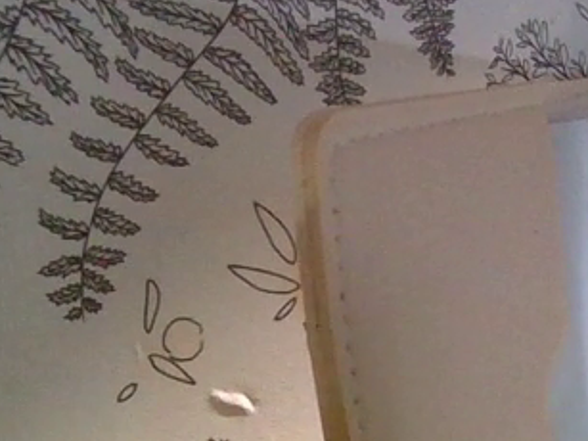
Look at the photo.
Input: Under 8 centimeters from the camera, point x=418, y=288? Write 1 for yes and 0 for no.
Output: 0
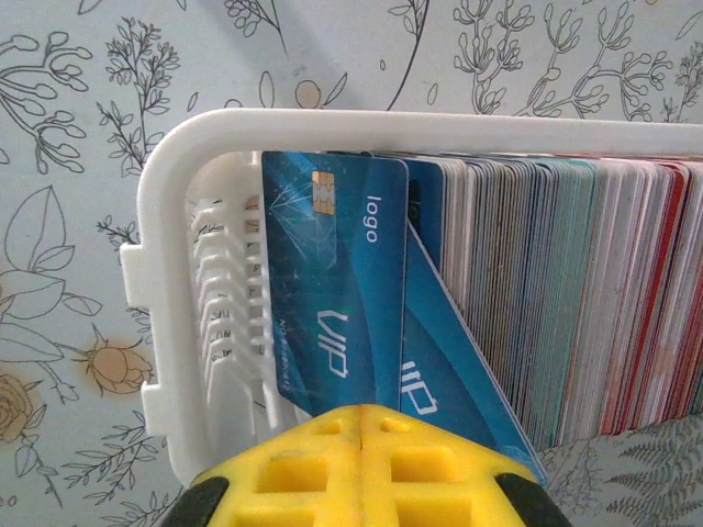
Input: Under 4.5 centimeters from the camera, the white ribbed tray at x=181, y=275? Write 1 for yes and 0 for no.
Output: 0
